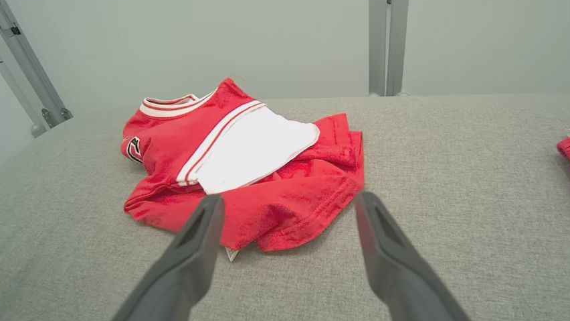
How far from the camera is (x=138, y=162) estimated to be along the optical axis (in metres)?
0.419

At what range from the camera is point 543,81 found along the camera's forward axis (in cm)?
69.5

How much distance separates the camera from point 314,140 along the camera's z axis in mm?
342

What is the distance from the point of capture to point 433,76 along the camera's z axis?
2.457 feet

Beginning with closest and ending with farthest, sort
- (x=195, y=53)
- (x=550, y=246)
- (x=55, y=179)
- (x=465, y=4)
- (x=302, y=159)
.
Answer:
(x=550, y=246) < (x=302, y=159) < (x=55, y=179) < (x=465, y=4) < (x=195, y=53)

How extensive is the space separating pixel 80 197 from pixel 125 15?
0.634m

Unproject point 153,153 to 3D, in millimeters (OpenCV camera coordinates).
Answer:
(-141, -8, 353)

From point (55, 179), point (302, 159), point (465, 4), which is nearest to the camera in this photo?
point (302, 159)

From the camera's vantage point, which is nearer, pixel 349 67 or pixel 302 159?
pixel 302 159

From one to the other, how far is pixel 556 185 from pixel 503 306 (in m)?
0.142

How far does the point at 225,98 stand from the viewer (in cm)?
44.1

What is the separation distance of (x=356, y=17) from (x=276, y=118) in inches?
17.33

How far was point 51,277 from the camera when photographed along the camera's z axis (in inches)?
11.59

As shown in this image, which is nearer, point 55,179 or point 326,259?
point 326,259

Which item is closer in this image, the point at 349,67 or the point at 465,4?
the point at 465,4

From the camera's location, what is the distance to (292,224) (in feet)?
0.869

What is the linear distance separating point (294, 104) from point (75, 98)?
0.867m

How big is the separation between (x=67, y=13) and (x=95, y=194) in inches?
29.43

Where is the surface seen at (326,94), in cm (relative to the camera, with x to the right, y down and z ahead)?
(10.3, -16.2, 83.4)

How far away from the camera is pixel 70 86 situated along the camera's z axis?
1.020m

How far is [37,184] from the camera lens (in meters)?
0.426

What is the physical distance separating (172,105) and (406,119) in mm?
313

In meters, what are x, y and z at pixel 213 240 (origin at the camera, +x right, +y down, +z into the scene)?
(-0.020, 0.023, 0.093)
